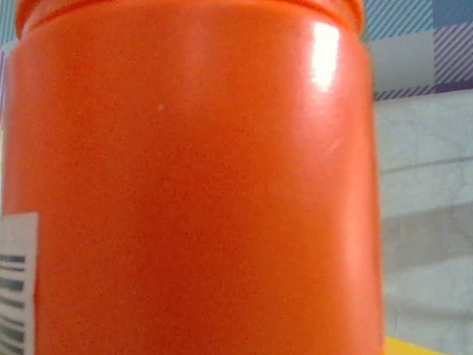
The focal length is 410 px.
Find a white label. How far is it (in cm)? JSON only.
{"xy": [15, 337], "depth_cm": 5.2}
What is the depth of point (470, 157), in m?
0.456
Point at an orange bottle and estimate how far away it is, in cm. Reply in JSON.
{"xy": [190, 290], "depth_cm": 4.6}
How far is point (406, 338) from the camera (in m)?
0.309
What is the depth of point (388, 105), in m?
0.615
